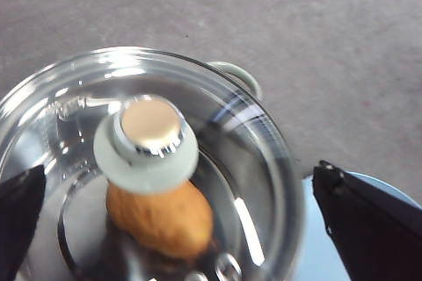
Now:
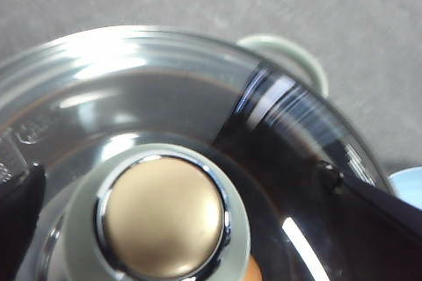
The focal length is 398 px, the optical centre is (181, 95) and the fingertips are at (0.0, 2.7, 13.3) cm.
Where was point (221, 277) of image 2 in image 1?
[179, 161]
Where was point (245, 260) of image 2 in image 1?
[192, 159]
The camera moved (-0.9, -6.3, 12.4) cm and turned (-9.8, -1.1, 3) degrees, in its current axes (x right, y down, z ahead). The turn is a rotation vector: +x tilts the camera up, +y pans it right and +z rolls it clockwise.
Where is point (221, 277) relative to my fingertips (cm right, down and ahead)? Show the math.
Match in image 1: (179, 161)
Lens distortion: small
Without the rotation = (179, 161) rotated by (9.8, 1.1, -3) degrees = (188, 92)
Disparity in y = 92 - 277 = -185 px
Pixels from centre = 92 - 95 = -3 px
Depth = (focal length * move down - pixels from centre * move ahead) / disparity = (398 * (-6.3) - (-3) * 12.4) / (-185) = (-2507.4 - (-37.2)) / (-185) = -2470.2 / (-185) = 13.4 cm
Right of the camera = (x - centre x) * depth / focal length = (221 - 181) * 13.4 / 398 = 1.3 cm
Down from the camera = (y - centre y) * depth / focal length = (277 - 95) * 13.4 / 398 = 6.1 cm
Offset = (right, down, depth) - fingertips = (1.3, 6.1, 13.4) - (0.0, 2.7, 13.3) = (1.3, 3.4, 0.1) cm
Would closing now pinch that exact spot? no
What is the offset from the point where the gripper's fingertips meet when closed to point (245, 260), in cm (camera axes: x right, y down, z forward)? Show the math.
Match in image 1: (192, 159)
Lens distortion: small
Without the rotation = (192, 159) rotated by (9.8, 1.1, -3) degrees = (201, 90)
Disparity in y = 90 - 260 = -170 px
Pixels from centre = 90 - 95 = -5 px
Depth = (focal length * move down - pixels from centre * move ahead) / disparity = (398 * (-6.3) - (-5) * 12.4) / (-170) = (-2507.4 - (-62)) / (-170) = -2445.4 / (-170) = 14.4 cm
Right of the camera = (x - centre x) * depth / focal length = (245 - 181) * 14.4 / 398 = 2.3 cm
Down from the camera = (y - centre y) * depth / focal length = (260 - 95) * 14.4 / 398 = 6.0 cm
Offset = (right, down, depth) - fingertips = (2.3, 6.0, 14.4) - (0.0, 2.7, 13.3) = (2.3, 3.3, 1.1) cm
Would closing now pinch that exact spot? no
